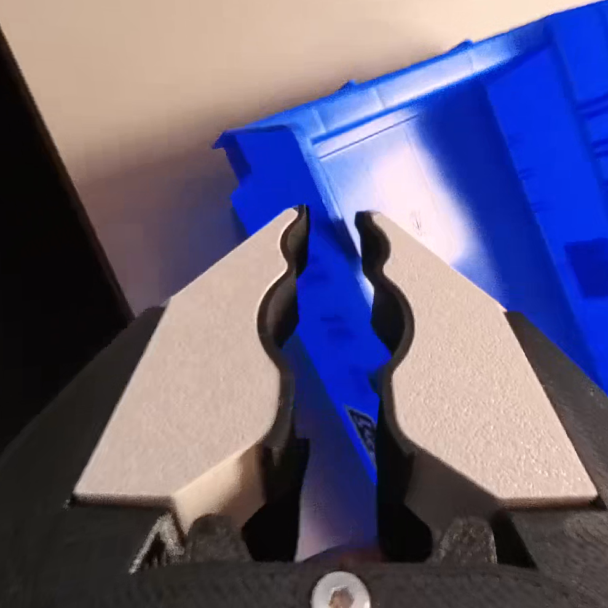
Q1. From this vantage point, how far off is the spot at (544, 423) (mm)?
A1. approx. 74 mm

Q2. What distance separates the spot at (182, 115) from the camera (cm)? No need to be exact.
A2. approx. 22 cm

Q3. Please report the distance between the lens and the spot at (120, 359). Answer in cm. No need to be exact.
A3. approx. 9 cm

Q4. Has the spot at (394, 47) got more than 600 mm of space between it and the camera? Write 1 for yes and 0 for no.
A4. 0

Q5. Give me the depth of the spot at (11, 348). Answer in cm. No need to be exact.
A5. approx. 35 cm

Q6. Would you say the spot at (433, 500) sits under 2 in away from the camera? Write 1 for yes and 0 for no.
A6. 0

